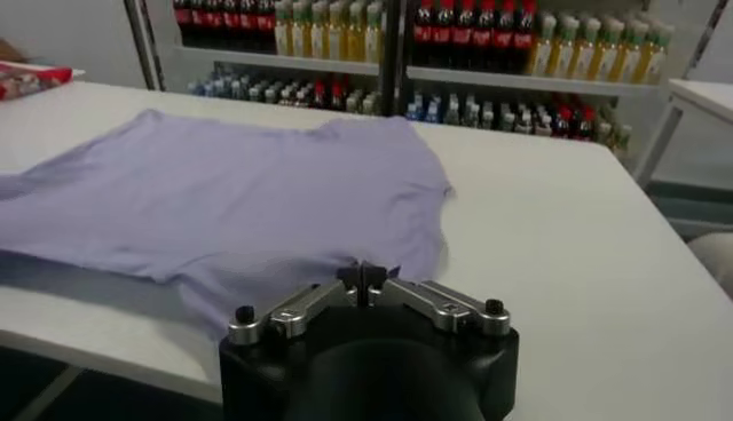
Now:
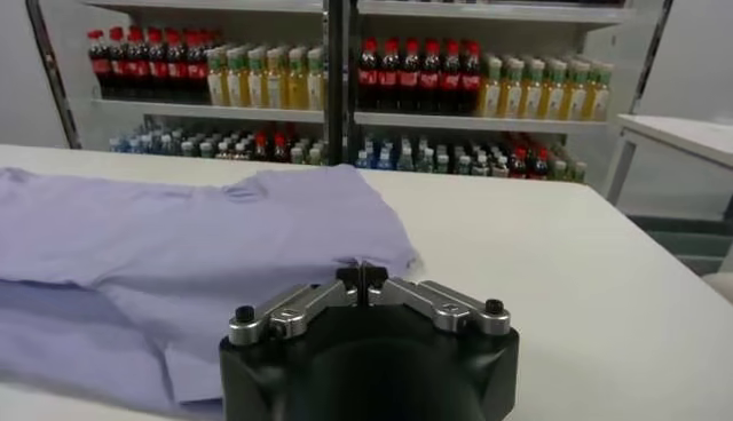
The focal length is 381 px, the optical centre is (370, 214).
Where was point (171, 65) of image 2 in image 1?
[243, 16]
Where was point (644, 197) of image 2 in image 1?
[696, 165]
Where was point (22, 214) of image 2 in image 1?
[169, 143]
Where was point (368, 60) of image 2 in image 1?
[423, 15]
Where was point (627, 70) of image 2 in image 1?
[687, 33]
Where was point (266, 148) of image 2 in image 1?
[323, 96]
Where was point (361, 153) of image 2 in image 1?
[410, 106]
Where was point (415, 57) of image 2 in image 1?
[469, 14]
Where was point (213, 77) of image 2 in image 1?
[279, 28]
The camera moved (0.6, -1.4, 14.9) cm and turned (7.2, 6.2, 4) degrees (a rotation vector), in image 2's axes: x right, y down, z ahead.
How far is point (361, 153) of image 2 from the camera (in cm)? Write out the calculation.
Match in image 1: (410, 106)
Lens distortion: small
Corrected for the turn = (410, 106) rotated by (-7.2, -6.2, -4) degrees = (362, 156)
Disparity in y = 156 - 153 = 3 px, too small to triangulate
Estimated depth ≈ 142.1 cm
